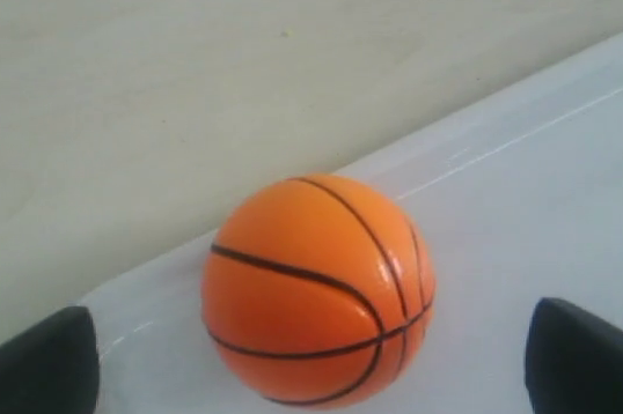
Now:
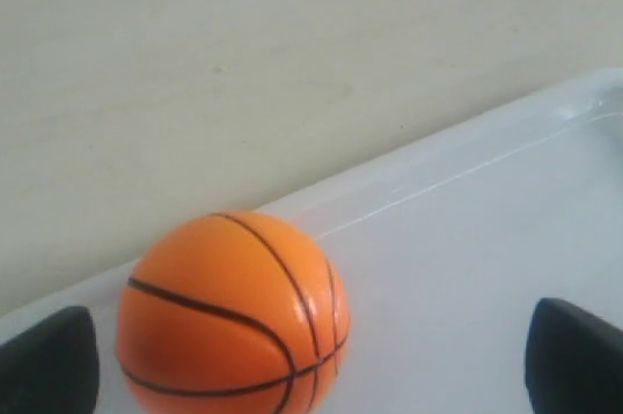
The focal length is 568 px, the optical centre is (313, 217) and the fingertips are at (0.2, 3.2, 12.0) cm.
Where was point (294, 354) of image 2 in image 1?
[381, 315]
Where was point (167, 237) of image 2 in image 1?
[246, 203]
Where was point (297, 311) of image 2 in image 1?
[382, 272]
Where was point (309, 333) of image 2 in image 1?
[396, 294]
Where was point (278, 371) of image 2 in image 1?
[366, 333]
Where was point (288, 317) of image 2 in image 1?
[374, 278]
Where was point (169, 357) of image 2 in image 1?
[255, 321]
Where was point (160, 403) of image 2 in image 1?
[247, 365]
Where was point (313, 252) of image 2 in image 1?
[394, 213]
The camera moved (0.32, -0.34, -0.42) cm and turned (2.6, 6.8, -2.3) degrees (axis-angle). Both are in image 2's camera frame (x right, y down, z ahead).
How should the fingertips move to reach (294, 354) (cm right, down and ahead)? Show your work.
Same point in image 1: (381, 315)
Lens distortion: small
Corrected for the turn = (381, 315) rotated by (-2.6, -6.8, 2.3) degrees = (309, 342)
Shift in x = 309 - 294 = 15 px
Pixels from centre = 309 - 313 = -4 px
Depth = (focal length · move right - pixels from centre · move ahead) / shift = (568 · 0.32 - (-4) · (-0.42)) / 15 = (181.76 - 1.68) / 15 = 180.08 / 15 = 12.0 cm
Right of the camera = (x - centre x) · depth / focal length = (294 - 313) · 12.0 / 568 = -0.4 cm
Down from the camera = (y - centre y) · depth / focal length = (354 - 217) · 12.0 / 568 = 2.9 cm
Offset = (right, down, depth) - fingertips = (-0.4, 2.9, 12.0) - (0.2, 3.2, 12.0) = (-0.6, -0.3, 0.0) cm
Between the fingers? yes
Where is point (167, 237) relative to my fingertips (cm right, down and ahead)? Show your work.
Same point in image 1: (246, 203)
Lens distortion: small, but the parallax is too slight for a reliable depth
Depth ≈ 14.1 cm
Right of the camera = (x - centre x) · depth / focal length = (167 - 313) · 14.1 / 568 = -3.6 cm
Down from the camera = (y - centre y) · depth / focal length = (237 - 217) · 14.1 / 568 = 0.5 cm
Offset = (right, down, depth) - fingertips = (-3.6, 0.5, 14.1) - (0.2, 3.2, 12.0) = (-3.8, -2.7, 2.1) cm
Between the fingers? no
